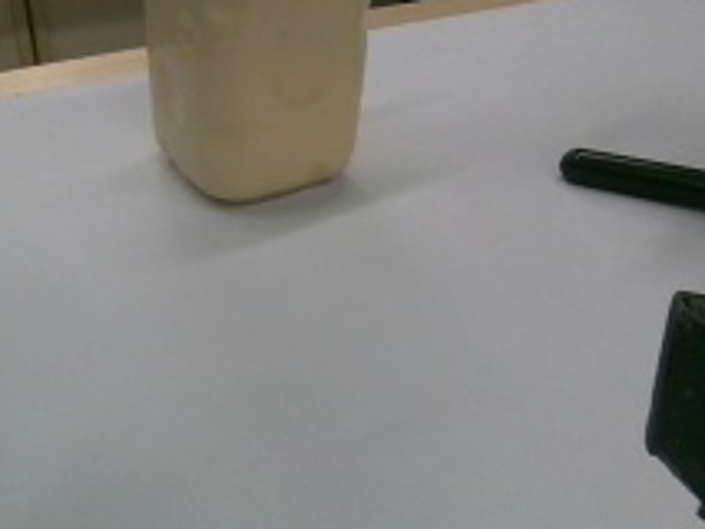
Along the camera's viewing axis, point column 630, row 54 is 21.2 inches out.
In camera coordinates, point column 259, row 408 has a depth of 9.0 inches.
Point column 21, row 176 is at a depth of 13.1 inches.
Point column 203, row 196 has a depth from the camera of 13.0 inches.
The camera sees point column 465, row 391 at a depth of 9.6 inches.
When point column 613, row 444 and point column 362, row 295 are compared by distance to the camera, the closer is point column 613, row 444.
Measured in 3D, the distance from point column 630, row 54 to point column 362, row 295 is 14.1 inches.
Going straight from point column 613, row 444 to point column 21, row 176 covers 10.9 inches.
